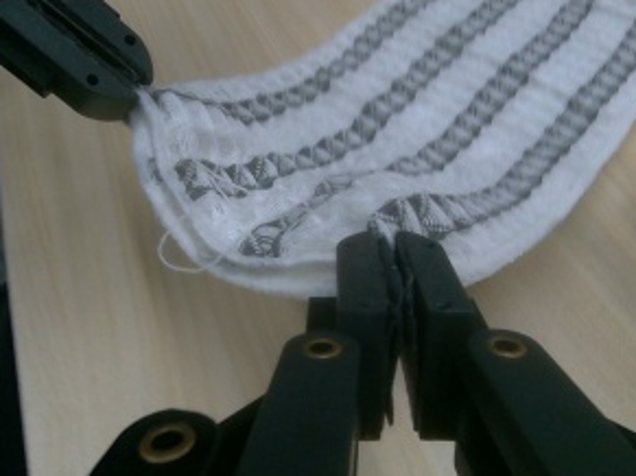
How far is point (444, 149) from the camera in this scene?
0.20m

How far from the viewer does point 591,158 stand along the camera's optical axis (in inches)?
7.47

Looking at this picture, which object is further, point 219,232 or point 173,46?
point 173,46

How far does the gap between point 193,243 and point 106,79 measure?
0.06 metres

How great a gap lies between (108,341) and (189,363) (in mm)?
31

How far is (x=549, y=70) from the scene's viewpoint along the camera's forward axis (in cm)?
21.7

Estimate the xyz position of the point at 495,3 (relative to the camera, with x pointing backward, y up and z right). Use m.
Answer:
(-0.245, 0.124, 0.094)

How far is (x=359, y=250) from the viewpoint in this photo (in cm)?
9.7

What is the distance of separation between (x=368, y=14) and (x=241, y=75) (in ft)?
0.25

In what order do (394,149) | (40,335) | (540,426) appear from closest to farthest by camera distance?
1. (540,426)
2. (40,335)
3. (394,149)

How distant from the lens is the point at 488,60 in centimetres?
22.4

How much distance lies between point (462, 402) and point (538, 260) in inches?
4.59

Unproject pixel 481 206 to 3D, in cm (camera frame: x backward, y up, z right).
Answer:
(-16.6, 1.1, 5.8)

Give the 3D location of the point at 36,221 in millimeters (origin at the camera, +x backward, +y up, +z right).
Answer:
(-198, 7, -114)

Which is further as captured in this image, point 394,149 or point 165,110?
point 394,149

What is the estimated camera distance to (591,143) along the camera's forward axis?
7.63 inches

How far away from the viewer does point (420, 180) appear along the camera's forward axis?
184mm

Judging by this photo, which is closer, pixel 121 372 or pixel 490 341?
pixel 490 341

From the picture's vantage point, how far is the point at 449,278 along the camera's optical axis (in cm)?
8.3

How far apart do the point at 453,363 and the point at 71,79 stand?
0.408 ft

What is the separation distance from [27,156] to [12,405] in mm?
134

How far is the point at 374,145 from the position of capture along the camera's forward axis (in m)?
0.20

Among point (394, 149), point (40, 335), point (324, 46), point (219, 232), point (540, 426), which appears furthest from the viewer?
point (324, 46)
